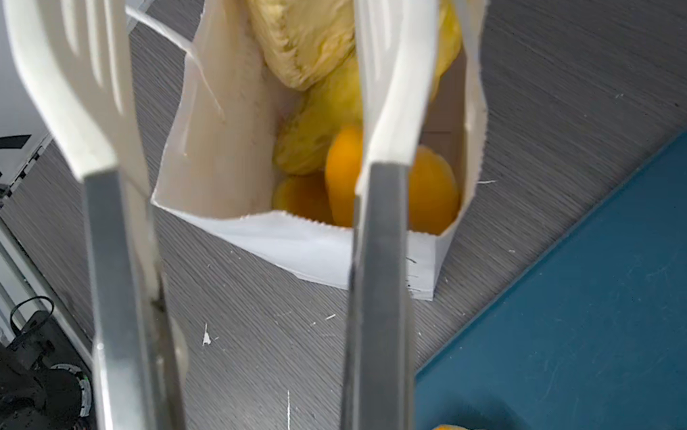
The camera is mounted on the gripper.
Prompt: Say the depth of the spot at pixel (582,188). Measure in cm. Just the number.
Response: 41.1

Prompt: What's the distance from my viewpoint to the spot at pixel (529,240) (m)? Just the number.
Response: 0.408

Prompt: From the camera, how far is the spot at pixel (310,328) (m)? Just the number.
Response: 0.422

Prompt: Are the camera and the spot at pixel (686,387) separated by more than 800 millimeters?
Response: No

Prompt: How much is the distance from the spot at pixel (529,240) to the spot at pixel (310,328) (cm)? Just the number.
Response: 20.1

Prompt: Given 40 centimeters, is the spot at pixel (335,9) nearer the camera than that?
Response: Yes

